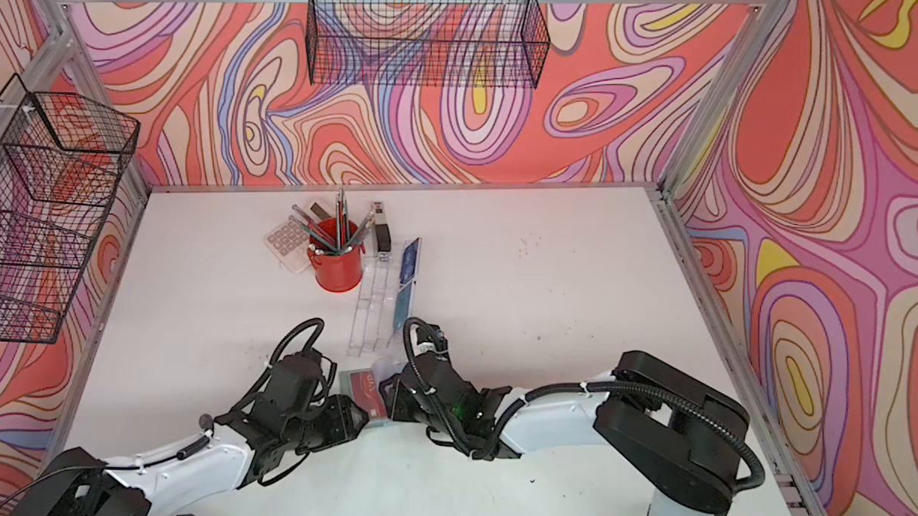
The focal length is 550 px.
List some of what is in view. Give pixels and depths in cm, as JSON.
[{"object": "red pen cup", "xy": [337, 259], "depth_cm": 102.8}, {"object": "pink calculator", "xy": [289, 241], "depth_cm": 112.2}]
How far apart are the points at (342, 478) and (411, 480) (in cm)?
10.5
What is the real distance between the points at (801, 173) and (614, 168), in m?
0.420
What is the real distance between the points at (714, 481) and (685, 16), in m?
0.853
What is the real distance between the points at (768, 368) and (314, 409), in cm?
79.9
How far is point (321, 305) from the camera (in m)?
1.021
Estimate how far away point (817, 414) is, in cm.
85.4
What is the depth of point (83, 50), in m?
0.995
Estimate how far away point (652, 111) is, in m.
1.153
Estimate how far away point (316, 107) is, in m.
1.129
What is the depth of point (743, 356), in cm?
103.3
